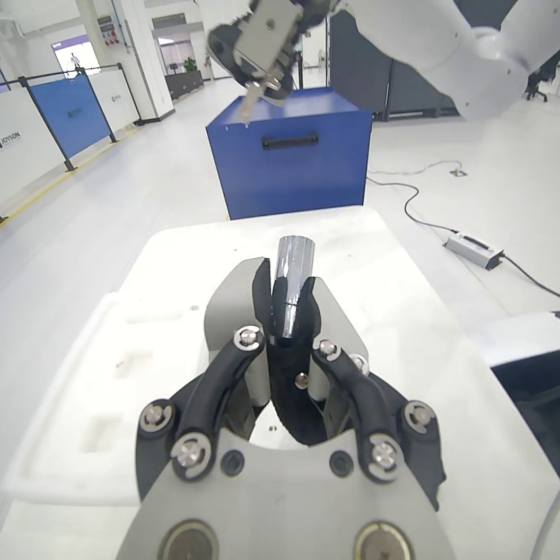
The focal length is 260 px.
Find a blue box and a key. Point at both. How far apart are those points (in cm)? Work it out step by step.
Blue box: at (289, 154), depth ≈ 64.6 cm
Key: at (247, 106), depth ≈ 14.5 cm
Difference in the image plane ≈ 23.0 cm
Depth difference = 64.6 - 14.5 = 50.1 cm
Distance = √(difference in the image plane² + depth difference²) = √(23.0² + 50.1²) = 55.1 cm
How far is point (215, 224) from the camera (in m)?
0.680
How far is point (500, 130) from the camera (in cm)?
301.4
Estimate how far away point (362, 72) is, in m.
3.216
